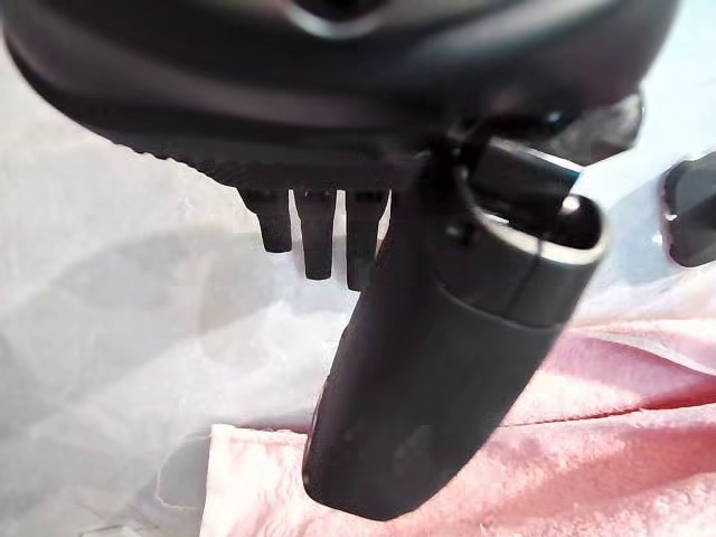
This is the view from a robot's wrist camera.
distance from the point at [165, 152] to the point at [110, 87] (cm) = 1.4
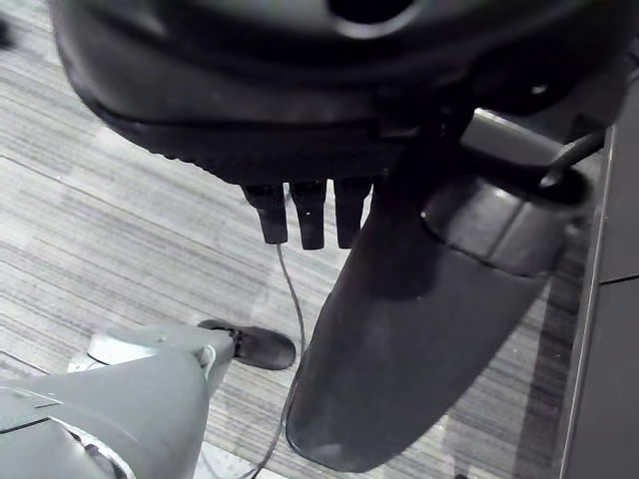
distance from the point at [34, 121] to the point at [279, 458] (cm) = 87.2
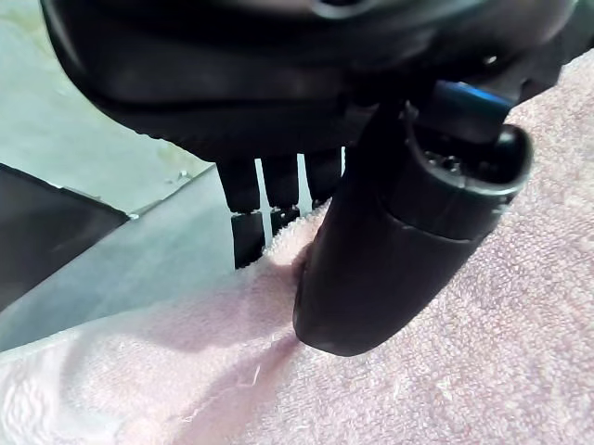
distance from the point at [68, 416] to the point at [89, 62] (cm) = 17.8
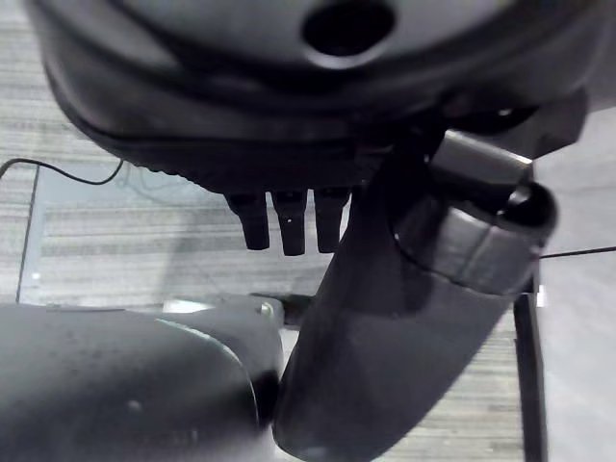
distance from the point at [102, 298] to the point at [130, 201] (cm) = 20.7
